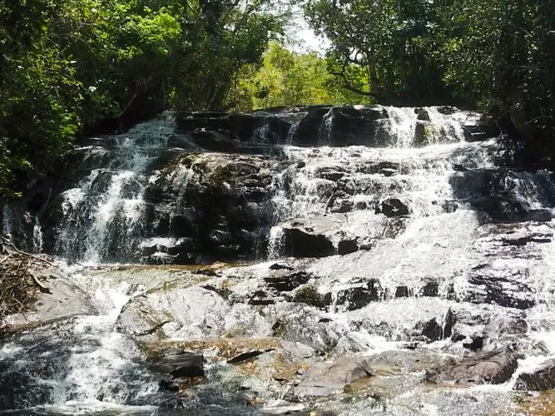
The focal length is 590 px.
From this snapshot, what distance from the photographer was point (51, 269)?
933 centimetres

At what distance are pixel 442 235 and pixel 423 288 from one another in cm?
233

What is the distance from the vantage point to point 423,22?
2247cm

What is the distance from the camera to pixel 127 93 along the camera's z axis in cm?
2022

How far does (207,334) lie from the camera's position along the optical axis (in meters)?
7.79

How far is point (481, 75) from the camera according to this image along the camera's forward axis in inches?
549

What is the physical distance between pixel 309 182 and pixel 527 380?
809 centimetres

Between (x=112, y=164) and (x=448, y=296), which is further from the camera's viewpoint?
(x=112, y=164)

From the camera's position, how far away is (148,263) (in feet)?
39.4

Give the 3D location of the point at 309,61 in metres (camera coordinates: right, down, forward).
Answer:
(1.96, -8.82, 35.29)

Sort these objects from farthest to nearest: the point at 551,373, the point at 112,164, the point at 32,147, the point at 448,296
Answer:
the point at 112,164
the point at 32,147
the point at 448,296
the point at 551,373

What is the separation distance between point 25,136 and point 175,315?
603cm

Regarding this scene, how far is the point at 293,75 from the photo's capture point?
3305cm

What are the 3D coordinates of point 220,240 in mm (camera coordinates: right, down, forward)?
(-1193, 687, 12350)

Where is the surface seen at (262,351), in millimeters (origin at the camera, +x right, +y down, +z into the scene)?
(-171, 1675, 6877)

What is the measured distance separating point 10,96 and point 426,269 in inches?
302

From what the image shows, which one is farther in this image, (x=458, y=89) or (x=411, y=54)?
(x=411, y=54)

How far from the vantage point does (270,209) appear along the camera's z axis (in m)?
12.8

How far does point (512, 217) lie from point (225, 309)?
6084 millimetres

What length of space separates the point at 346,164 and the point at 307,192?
1.58 meters

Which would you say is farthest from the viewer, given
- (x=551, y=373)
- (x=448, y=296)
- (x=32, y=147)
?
(x=32, y=147)

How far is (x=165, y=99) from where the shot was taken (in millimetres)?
21660
